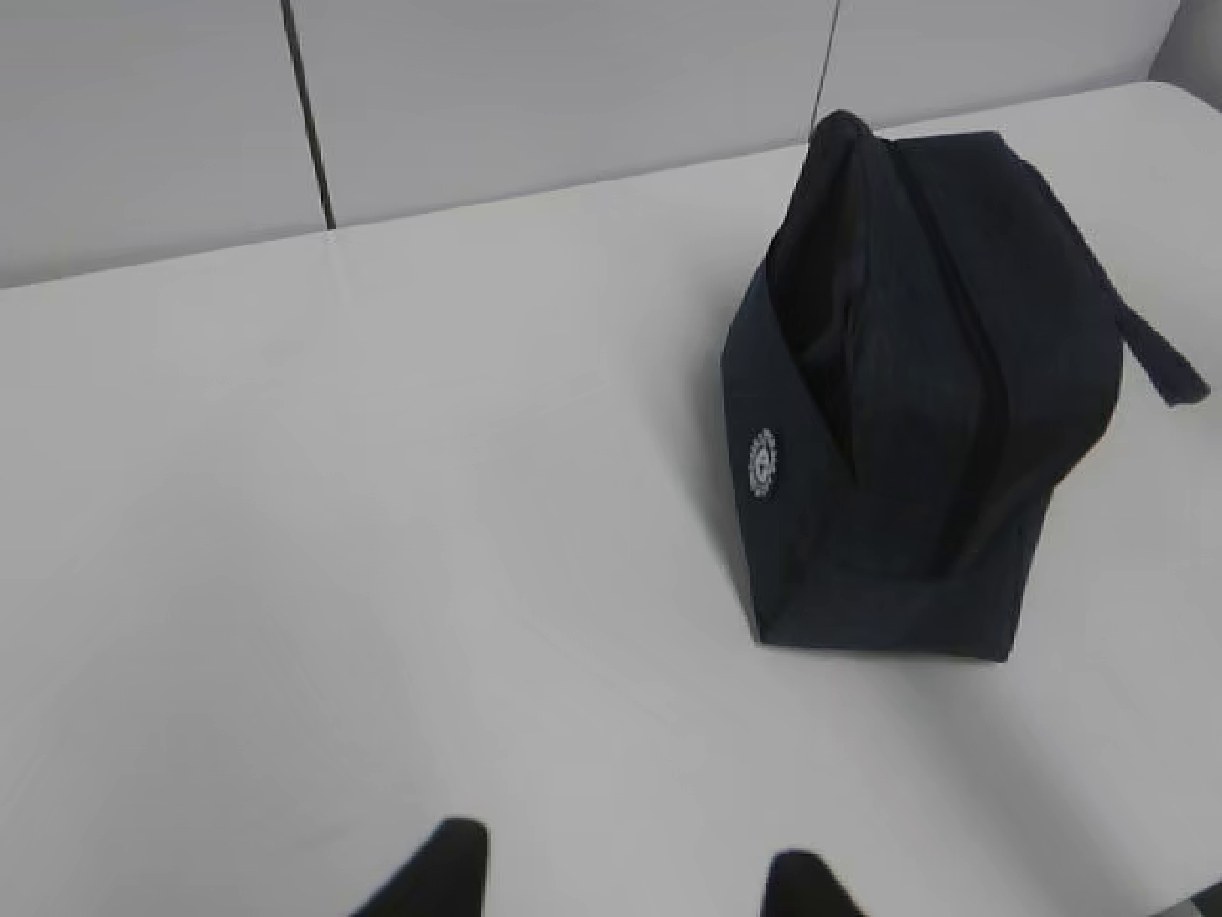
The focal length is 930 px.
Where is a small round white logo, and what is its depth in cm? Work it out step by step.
Location: (764, 461)
Edges: (763, 428), (763, 497)
Span in the image = 497 - 428 = 69 px
Actual span ≈ 3.1 cm
Distance = focal length · actual span / span in the image = 930 · 3.1 / 69 = 41.8 cm
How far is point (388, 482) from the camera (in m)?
0.477
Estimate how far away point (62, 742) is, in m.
0.394
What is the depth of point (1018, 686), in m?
0.412
